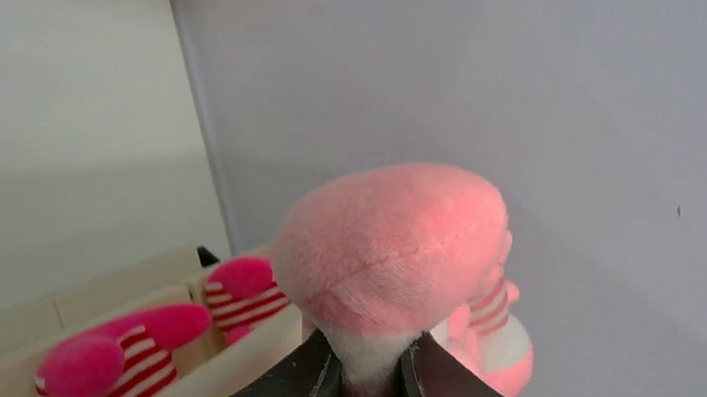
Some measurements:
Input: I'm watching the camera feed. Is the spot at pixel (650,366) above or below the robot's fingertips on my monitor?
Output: below
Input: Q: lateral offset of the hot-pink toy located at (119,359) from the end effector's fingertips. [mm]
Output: 160 left
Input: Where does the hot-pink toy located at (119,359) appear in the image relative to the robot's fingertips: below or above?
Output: below
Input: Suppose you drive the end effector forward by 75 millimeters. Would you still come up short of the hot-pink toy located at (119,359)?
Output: nope
